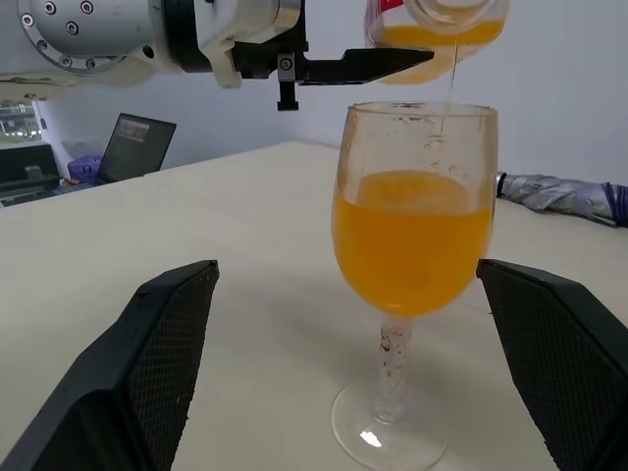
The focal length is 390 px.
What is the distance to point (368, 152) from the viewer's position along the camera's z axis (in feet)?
0.513

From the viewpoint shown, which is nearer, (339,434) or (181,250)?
(339,434)

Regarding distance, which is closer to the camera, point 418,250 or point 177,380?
point 177,380

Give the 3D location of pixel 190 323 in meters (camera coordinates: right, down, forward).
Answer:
(-0.025, 0.019, 0.082)

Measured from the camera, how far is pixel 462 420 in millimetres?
222

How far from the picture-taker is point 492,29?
170mm

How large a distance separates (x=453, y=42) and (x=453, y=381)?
0.198 meters

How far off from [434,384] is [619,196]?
1.248 feet

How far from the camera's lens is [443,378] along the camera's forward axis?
0.821 ft

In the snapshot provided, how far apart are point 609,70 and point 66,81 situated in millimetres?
602

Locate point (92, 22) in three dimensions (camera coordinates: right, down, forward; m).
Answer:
(-0.102, -0.101, 0.182)

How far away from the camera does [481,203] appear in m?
0.156

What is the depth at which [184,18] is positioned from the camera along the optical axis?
0.606 ft

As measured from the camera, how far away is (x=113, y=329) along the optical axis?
6.7cm

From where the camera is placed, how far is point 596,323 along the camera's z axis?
6.6 centimetres

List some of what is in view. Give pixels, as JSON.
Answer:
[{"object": "wine glass", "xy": [414, 225]}]

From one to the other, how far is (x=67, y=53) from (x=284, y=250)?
266mm

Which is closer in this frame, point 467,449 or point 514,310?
point 514,310
